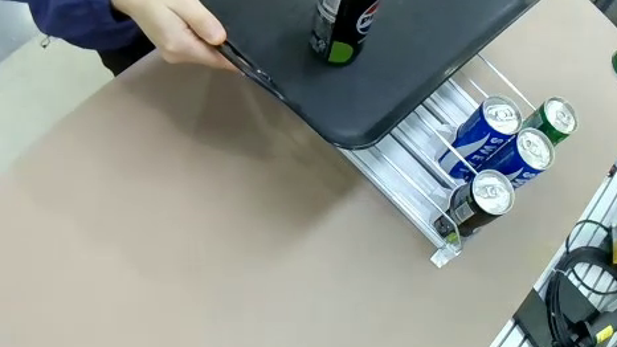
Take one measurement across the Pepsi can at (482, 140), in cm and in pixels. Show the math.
Physical span ≈ 4.8 cm
Edges: (464, 123), (494, 151)
Span in pixels = √((494 - 464)² + (151 - 123)²) = 41 px
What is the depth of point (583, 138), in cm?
73.4
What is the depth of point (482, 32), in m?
0.516
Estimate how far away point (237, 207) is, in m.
0.550
